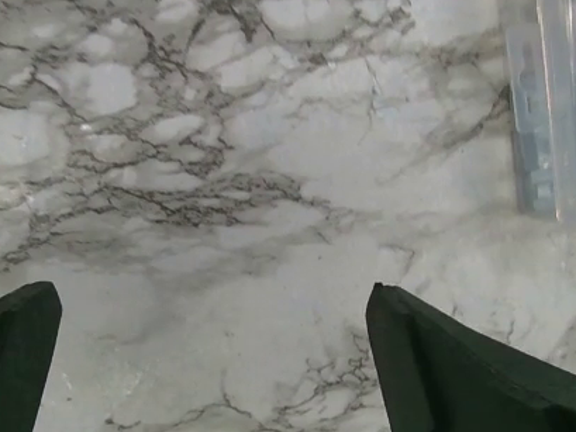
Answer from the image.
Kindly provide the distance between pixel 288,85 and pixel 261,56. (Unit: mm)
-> 17 millimetres.
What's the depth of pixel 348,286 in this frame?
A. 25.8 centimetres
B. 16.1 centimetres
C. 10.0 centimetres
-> A
